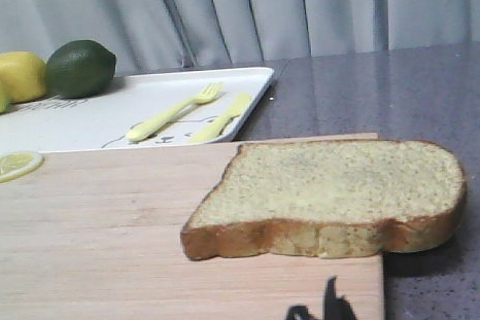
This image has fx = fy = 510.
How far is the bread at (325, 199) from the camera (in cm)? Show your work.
True span ≈ 13.8 cm
Opposite edges: (202, 201), (465, 197)
Apparent span = √((465 − 202)² + (201 − 197)²) = 263 px
Distance from the camera = focal length × true span ÷ apparent span = 510 × 13.8 ÷ 263 = 26.8 cm
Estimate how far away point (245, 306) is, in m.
0.221
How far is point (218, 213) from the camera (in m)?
0.263
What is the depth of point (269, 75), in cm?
61.8
